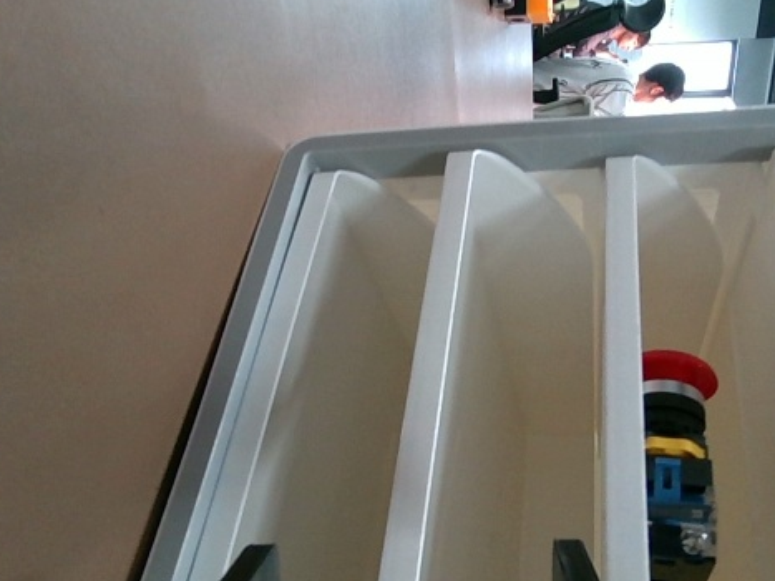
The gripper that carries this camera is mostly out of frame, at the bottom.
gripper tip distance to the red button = 0.120 m.
